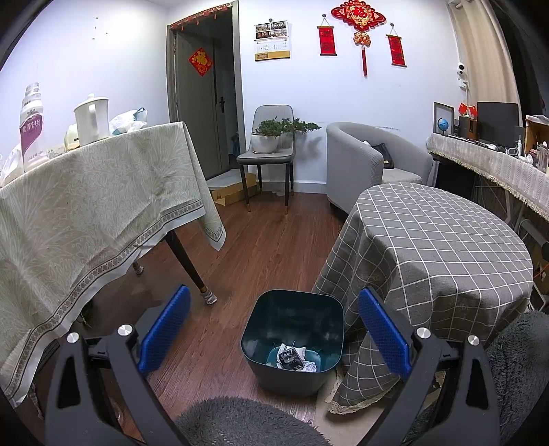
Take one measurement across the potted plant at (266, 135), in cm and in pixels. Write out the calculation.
Actual span ≈ 18.6 cm
Edges: (254, 131), (278, 139)
Span in pixels = √((278 - 254)² + (139 - 131)²) = 25 px
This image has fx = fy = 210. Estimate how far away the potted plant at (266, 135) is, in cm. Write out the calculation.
Depth = focal length × actual span / span in pixels = 210 × 18.6 / 25 = 156.2 cm
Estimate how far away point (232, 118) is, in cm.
271.9
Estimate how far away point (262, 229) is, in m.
1.418
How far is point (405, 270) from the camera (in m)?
0.250
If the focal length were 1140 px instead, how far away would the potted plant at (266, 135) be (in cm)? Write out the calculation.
Depth = focal length × actual span / span in pixels = 1140 × 18.6 / 25 = 848.2 cm
